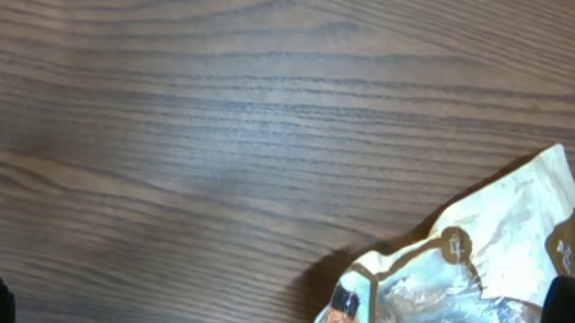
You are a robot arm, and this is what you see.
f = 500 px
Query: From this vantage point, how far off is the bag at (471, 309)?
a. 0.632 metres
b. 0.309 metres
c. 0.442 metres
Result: b
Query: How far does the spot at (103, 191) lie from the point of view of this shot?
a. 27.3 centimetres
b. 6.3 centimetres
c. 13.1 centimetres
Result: a
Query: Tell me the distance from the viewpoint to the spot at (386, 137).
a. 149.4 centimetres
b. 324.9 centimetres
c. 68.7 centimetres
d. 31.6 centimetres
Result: d
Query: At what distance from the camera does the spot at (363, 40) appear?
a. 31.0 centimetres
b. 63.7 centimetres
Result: a
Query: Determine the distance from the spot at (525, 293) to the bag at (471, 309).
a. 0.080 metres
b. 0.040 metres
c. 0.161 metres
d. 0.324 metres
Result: b
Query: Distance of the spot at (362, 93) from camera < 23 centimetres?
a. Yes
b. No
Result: b
